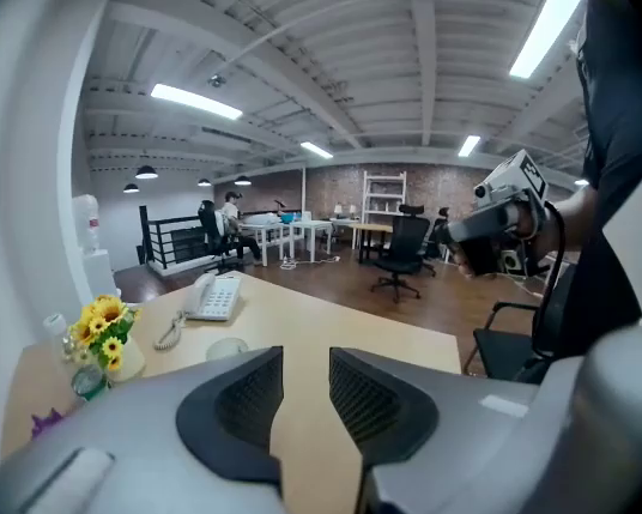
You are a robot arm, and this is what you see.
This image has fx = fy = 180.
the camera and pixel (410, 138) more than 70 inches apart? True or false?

True.

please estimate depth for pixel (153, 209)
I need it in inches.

About 165.8 inches.

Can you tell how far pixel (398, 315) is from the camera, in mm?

About 1917 millimeters.

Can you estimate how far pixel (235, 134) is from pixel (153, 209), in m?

About 3.611 meters.

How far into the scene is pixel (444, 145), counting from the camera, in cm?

About 383.6 centimeters.

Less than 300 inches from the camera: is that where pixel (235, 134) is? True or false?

True.

